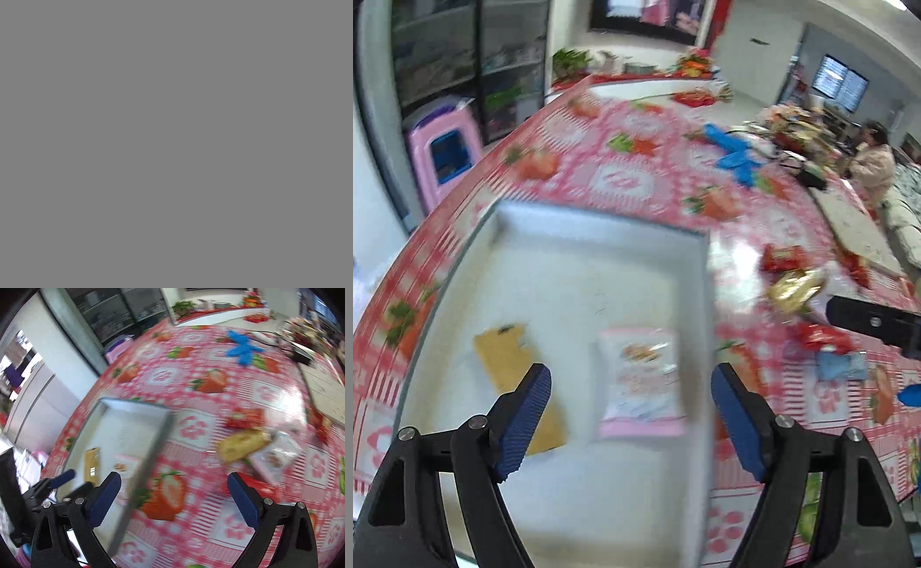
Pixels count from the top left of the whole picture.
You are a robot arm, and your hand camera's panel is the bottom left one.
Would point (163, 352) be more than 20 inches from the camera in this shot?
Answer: nope
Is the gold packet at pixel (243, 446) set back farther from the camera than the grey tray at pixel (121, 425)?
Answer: nope
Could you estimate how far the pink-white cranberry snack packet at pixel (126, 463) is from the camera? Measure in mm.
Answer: 201 millimetres
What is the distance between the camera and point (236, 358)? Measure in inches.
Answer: 10.5 inches
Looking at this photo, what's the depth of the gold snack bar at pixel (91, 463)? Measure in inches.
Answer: 8.9 inches
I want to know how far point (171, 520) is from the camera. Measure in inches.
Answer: 6.3 inches
